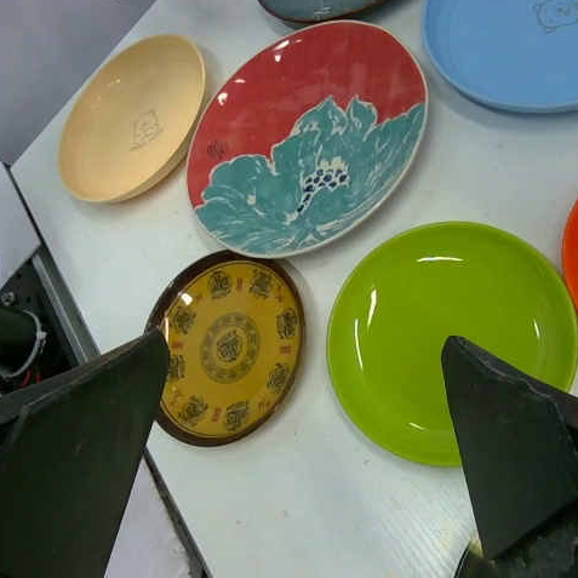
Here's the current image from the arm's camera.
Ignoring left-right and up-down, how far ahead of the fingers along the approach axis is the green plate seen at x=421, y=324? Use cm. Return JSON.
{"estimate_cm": 9.8}
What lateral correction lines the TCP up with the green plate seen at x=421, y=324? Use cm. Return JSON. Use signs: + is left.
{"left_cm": -6.8}
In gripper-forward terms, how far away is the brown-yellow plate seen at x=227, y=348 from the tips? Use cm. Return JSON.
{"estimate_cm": 11.8}
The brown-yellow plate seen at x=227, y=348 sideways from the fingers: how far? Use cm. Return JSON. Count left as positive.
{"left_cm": 6.9}
